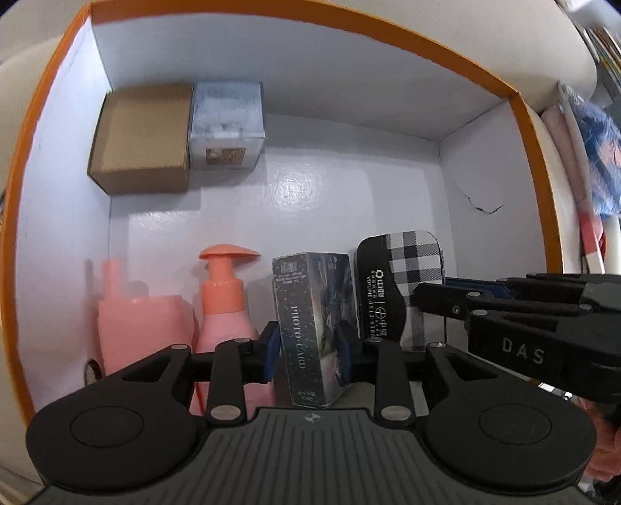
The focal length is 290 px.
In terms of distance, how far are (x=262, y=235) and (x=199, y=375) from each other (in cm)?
11.7

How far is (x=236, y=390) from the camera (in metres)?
0.07

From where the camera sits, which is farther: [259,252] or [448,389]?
[259,252]

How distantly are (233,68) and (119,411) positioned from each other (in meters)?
0.19

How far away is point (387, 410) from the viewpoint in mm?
63

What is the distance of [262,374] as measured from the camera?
3.83 inches

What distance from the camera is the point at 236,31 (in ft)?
0.40

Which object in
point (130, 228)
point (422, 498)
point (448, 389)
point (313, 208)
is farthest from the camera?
point (313, 208)

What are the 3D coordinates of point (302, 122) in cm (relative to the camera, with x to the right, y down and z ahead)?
(-0.8, -11.0, 21.3)

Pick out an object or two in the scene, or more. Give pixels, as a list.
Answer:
- pink pump bottle (227, 303)
- pale blue box (227, 124)
- photo card box (314, 330)
- pink container (142, 330)
- brown carton (142, 140)
- orange-rimmed box (522, 128)

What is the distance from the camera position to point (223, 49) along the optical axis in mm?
132

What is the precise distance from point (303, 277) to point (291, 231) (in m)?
0.07

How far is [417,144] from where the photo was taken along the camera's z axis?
25.1 cm

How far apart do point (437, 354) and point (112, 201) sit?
203 millimetres

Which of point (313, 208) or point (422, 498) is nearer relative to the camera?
point (422, 498)

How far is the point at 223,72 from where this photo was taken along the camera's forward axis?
151 millimetres

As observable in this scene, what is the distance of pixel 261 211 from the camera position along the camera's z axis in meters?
0.19

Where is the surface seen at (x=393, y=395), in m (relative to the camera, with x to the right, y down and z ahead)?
(0.021, 0.035, 0.068)
